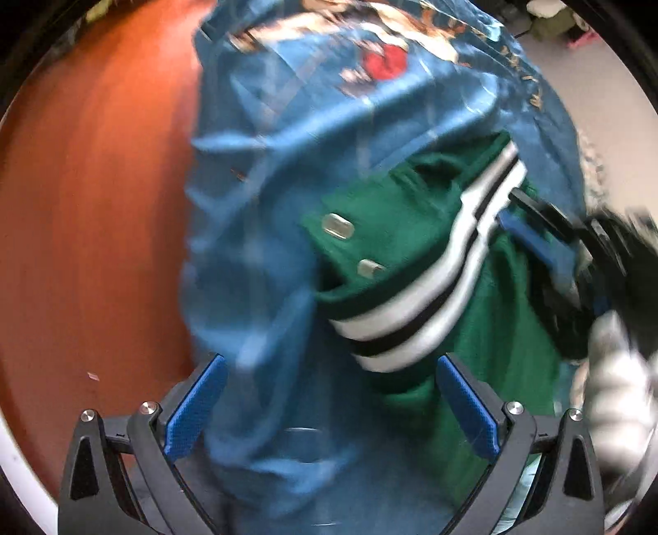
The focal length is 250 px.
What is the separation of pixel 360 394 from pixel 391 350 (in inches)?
2.35

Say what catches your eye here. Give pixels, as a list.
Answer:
- red-brown wooden floor [82,206]
- green jacket [411,231]

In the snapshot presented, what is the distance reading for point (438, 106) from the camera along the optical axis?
6.03 inches

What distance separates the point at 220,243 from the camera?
0.140m

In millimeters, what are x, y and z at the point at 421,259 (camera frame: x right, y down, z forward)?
(46, -8, 117)

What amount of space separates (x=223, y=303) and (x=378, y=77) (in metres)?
0.197

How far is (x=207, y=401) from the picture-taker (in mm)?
83

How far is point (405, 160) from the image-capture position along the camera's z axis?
15.0 cm

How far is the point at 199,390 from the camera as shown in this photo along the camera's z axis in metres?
0.078

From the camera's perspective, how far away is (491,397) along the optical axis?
0.067 metres

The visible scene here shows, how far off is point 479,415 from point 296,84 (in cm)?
20.5

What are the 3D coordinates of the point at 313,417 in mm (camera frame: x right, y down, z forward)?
(-9, 102, 161)

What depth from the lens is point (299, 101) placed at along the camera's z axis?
137 mm

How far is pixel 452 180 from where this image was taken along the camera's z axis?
15.7 centimetres

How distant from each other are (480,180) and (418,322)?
13.2 cm
